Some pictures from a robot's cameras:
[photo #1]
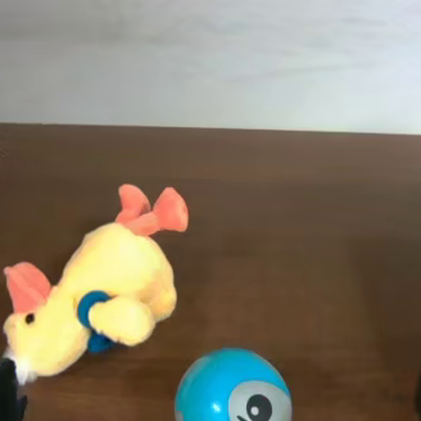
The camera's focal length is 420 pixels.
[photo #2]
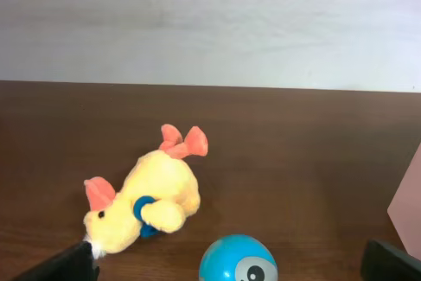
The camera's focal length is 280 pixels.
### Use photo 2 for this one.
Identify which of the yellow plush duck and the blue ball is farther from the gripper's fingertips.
the yellow plush duck

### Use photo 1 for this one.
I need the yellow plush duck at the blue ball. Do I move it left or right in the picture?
right

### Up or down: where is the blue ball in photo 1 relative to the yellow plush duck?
down

